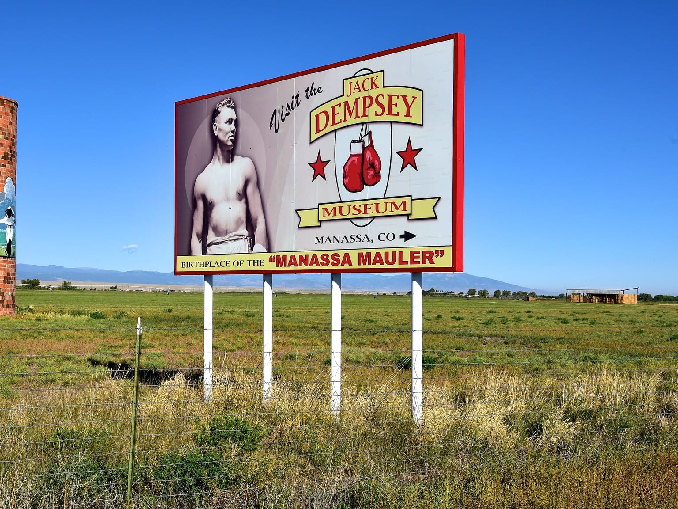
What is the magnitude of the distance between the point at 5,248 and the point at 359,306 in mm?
44131

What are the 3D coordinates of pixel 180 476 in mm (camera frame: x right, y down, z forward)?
(-1505, 2107, 6088)

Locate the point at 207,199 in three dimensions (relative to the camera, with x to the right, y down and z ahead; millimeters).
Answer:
(-2349, -980, 11468)

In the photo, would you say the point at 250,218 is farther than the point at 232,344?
No

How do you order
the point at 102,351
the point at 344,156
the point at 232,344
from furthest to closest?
the point at 232,344 → the point at 102,351 → the point at 344,156

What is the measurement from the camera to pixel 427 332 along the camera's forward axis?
92.3ft

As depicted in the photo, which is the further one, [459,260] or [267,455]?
[459,260]

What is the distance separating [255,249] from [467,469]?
17.4 ft

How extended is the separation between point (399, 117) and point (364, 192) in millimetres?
1147

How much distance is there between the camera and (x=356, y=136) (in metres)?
9.52

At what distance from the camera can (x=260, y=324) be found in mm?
30952

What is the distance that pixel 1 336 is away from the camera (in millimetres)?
19315

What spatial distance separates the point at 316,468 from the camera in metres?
6.72

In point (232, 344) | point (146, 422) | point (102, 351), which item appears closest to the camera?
point (146, 422)

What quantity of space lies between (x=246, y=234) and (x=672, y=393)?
7.36 meters

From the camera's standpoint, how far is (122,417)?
781cm

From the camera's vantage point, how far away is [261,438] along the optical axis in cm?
726

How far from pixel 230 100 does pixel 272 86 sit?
3.41ft

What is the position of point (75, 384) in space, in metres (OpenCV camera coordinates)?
(-4.61, 2.27, 11.15)

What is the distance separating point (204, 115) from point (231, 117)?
70cm

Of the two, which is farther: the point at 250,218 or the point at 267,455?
the point at 250,218

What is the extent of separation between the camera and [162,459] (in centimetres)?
643

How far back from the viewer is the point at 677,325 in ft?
121
